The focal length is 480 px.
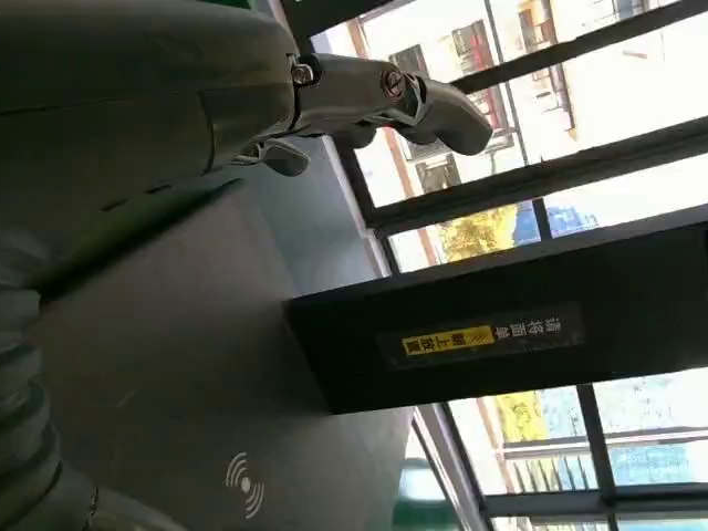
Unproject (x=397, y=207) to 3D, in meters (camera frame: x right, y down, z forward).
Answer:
(0.199, -0.263, 2.155)

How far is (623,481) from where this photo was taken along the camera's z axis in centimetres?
232.2

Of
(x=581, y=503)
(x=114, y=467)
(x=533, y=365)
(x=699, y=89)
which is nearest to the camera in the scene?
(x=114, y=467)

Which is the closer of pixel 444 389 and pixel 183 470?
pixel 183 470

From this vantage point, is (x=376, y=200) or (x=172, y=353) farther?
(x=376, y=200)

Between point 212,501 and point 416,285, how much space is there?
227mm

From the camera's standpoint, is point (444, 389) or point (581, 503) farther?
point (581, 503)

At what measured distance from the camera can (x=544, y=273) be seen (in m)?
0.38

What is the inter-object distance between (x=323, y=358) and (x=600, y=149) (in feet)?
5.70

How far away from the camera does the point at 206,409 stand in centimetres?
33.7

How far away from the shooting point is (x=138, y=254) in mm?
314

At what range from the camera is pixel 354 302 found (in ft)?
1.44

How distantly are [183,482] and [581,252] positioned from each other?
326mm

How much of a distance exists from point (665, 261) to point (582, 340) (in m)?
0.09

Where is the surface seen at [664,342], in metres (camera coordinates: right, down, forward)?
(0.245, 0.061, 0.366)

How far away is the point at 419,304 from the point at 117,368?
0.24 m

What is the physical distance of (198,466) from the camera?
31.6 centimetres

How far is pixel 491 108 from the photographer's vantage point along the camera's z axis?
1889mm

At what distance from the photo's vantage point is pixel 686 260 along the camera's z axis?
0.34 meters

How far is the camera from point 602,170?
1.82 metres

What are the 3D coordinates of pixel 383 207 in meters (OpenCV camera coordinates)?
(0.136, -0.266, 2.178)

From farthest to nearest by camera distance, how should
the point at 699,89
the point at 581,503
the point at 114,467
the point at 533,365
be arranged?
1. the point at 581,503
2. the point at 699,89
3. the point at 533,365
4. the point at 114,467

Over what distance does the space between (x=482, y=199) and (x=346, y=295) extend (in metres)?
1.69
